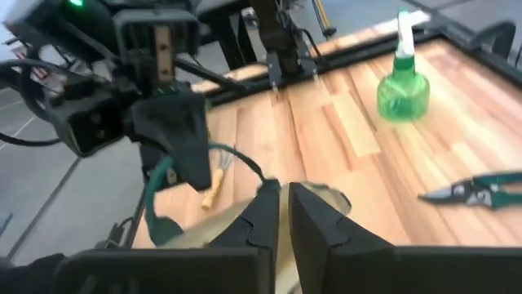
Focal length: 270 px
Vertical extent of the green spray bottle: 15.7 centimetres
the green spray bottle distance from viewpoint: 46.2 centimetres
